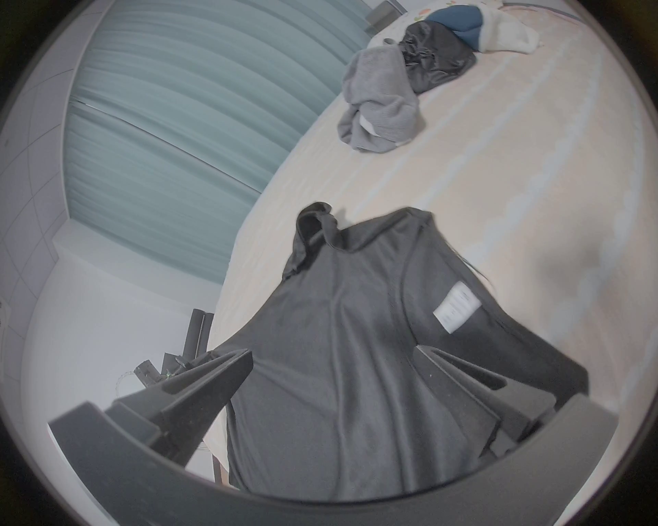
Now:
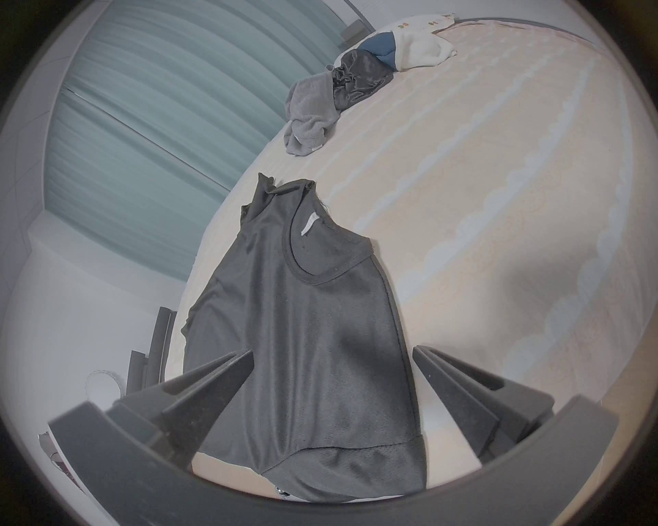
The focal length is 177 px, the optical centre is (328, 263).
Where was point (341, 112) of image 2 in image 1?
[420, 96]
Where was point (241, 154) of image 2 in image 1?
[270, 152]
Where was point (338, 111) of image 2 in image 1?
[416, 94]
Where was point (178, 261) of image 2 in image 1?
[210, 263]
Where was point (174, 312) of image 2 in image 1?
[209, 314]
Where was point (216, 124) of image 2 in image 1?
[241, 121]
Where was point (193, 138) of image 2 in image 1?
[218, 138]
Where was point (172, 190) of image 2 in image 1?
[201, 193]
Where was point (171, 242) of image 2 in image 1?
[203, 245]
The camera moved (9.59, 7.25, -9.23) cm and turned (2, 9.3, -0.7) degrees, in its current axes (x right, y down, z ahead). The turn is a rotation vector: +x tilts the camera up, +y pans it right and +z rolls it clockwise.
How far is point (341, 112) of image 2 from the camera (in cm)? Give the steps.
In image 1: (420, 96)
Lens distortion: too large to triangulate
Depth by eye ≈ 34.8 cm
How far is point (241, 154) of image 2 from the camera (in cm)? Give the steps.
In image 1: (270, 152)
Lens distortion: too large to triangulate
Depth by eye ≈ 124.6 cm
